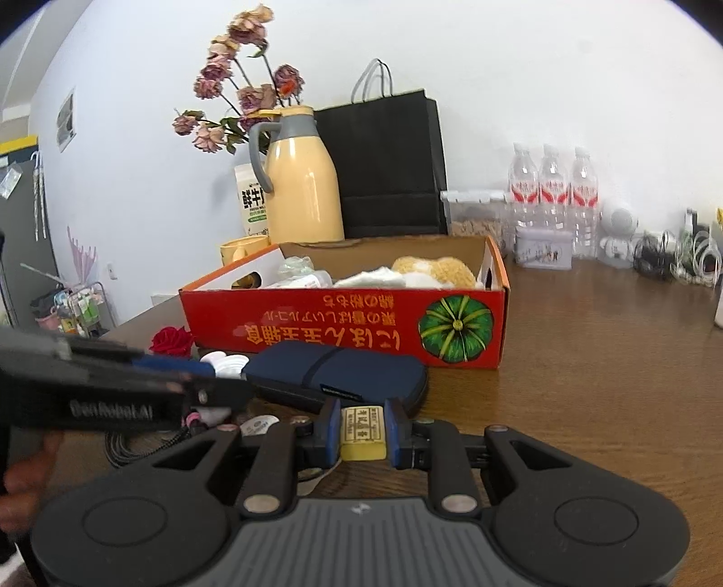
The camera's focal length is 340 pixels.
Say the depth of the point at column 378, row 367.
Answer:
23.2 cm.
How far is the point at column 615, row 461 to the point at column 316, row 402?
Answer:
20.2 cm or so.
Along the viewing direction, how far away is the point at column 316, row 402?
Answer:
Close to 22.1 cm.
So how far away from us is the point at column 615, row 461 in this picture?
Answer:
Around 15.0 cm.
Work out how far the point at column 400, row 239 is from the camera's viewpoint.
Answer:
The depth is 46.1 cm.
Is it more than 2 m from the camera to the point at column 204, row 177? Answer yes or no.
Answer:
no
